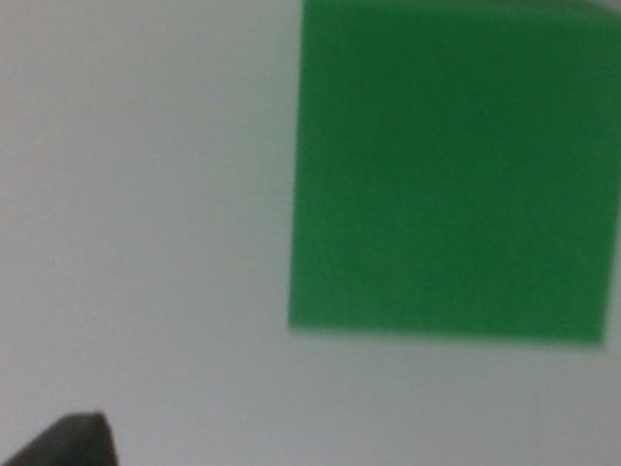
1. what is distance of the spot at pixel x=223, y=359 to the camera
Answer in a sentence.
The camera is 21.1 centimetres from the spot at pixel x=223, y=359.
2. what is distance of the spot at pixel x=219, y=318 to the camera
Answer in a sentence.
The camera is 20.8 centimetres from the spot at pixel x=219, y=318.
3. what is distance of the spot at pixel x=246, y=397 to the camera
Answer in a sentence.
The camera is 21.3 centimetres from the spot at pixel x=246, y=397.
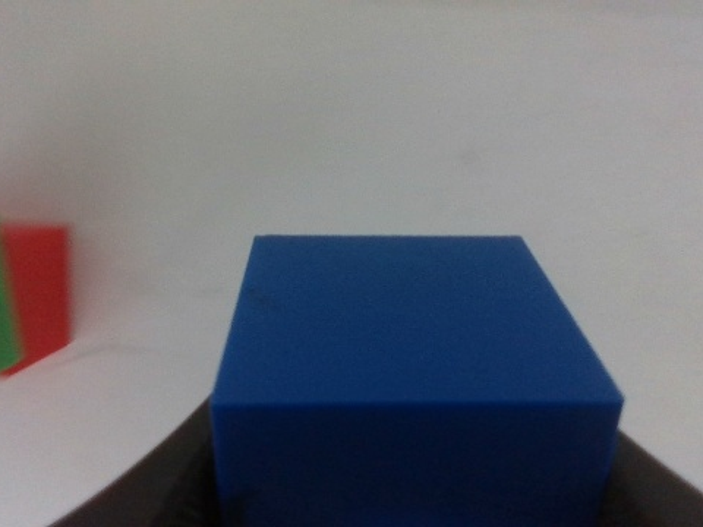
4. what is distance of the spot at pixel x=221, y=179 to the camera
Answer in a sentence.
The camera is 27.0 centimetres from the spot at pixel x=221, y=179.
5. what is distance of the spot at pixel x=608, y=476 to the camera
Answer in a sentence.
The camera is 8.8 centimetres from the spot at pixel x=608, y=476.
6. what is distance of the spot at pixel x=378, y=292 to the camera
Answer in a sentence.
The camera is 11.0 centimetres from the spot at pixel x=378, y=292.
